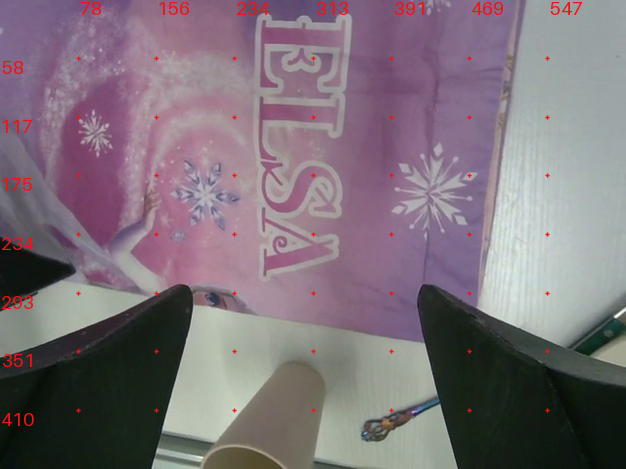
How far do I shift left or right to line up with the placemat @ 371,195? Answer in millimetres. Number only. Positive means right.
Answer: 54
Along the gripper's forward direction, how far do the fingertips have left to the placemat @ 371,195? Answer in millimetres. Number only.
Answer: 155
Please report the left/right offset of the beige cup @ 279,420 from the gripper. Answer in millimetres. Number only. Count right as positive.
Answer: -24
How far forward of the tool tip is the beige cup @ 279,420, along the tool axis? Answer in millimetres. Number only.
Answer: 6
